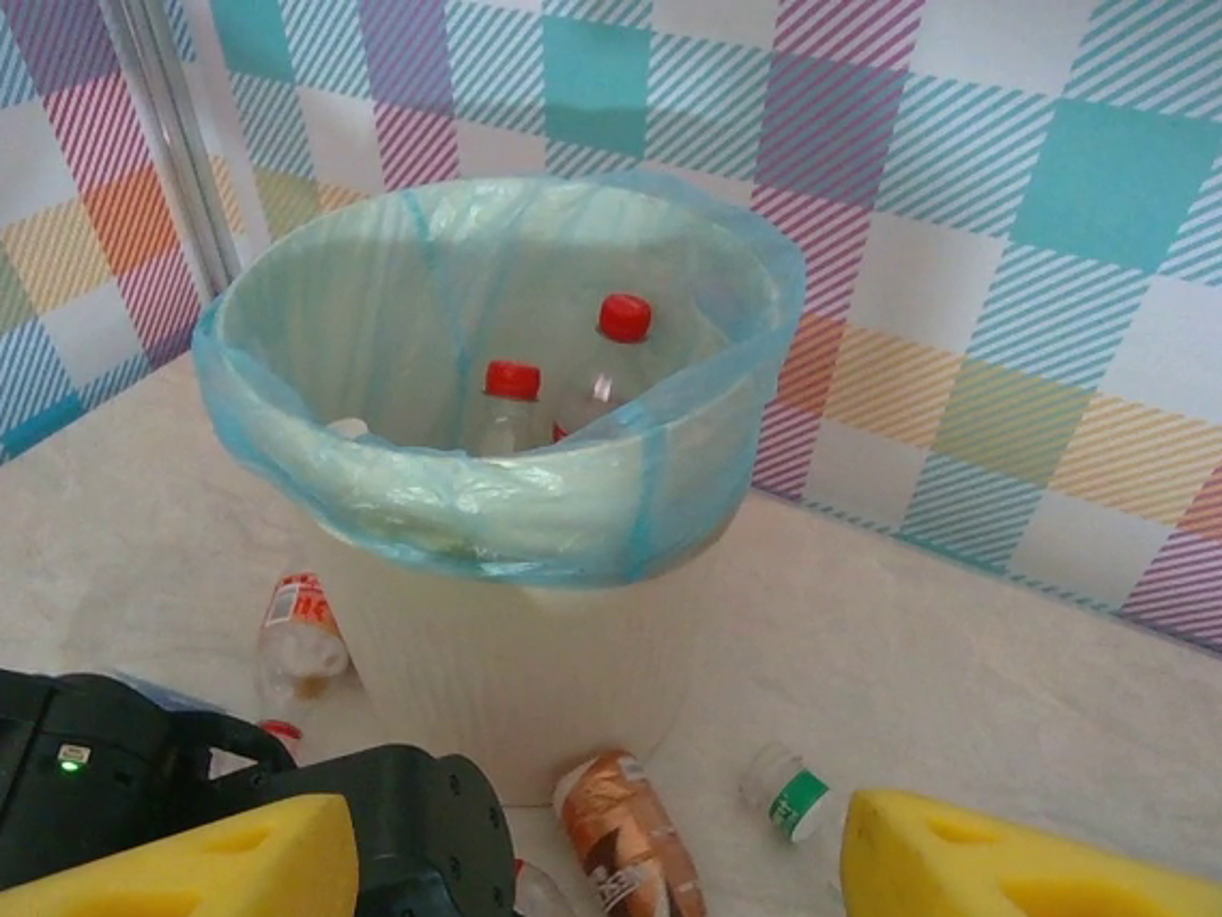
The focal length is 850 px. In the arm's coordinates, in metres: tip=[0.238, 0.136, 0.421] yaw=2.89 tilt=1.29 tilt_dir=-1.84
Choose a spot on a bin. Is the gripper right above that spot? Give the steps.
Bin: pixel (527, 645)
Going straight down, the gripper lands: below the picture
Gap right in the picture ≈ -0.021 m
Gap up in the picture ≈ 0.204 m
Picture right, in the arm's axes = (cos(yaw), sin(yaw)) = (cos(2.89), sin(2.89)) = (-0.969, 0.249)
Picture up, in the arm's axes = (-sin(yaw), cos(yaw)) = (-0.249, -0.969)
Move = gap right * picture right + gap up * picture up = -0.021 * (-0.969, 0.249) + 0.204 * (-0.249, -0.969) = (-0.030, -0.203) m
Goal = tip + move = (0.238, 0.136) + (-0.030, -0.203) = (0.208, -0.067) m
Length of the move = sqrt((-0.030)^2 + (-0.203)^2) = 0.205 m
Lined up (within 0.02 m)? 0.205 >= 0.02, so no
